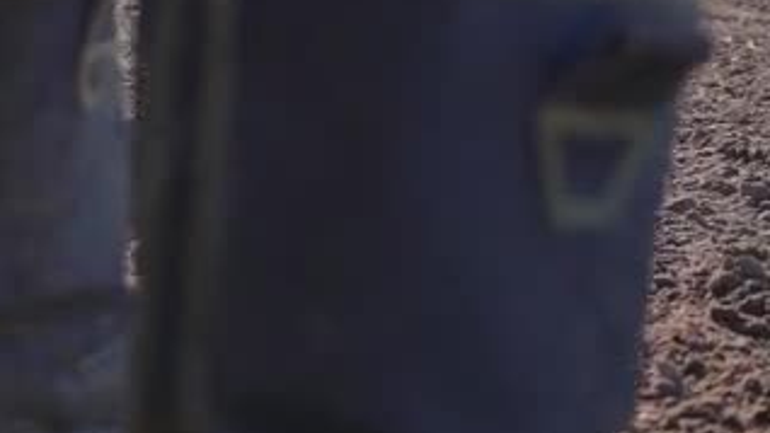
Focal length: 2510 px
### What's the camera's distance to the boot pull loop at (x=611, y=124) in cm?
69.9

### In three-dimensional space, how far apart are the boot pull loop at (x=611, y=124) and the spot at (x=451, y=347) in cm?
7.6

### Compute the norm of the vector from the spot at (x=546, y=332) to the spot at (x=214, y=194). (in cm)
10.2

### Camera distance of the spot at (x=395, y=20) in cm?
69.0

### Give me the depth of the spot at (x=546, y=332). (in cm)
70.9

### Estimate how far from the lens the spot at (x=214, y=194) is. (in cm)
70.7

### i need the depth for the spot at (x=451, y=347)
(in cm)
69.9

